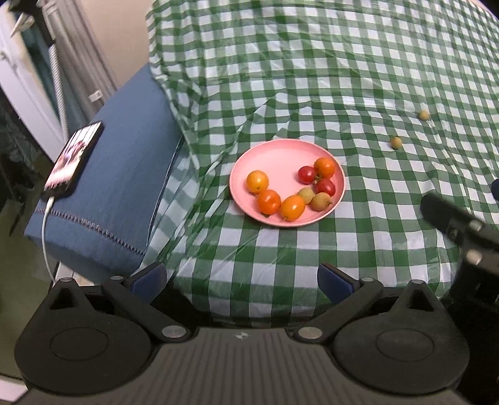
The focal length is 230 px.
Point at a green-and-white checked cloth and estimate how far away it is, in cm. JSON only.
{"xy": [342, 76], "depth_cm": 51.6}
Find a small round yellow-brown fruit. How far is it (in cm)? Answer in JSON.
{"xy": [423, 116], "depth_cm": 44.3}
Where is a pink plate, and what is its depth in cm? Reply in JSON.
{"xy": [279, 158], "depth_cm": 43.6}
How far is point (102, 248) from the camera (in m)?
0.247
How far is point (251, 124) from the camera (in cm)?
50.9
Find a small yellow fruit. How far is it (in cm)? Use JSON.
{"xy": [395, 142], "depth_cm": 40.7}
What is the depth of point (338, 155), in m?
0.431
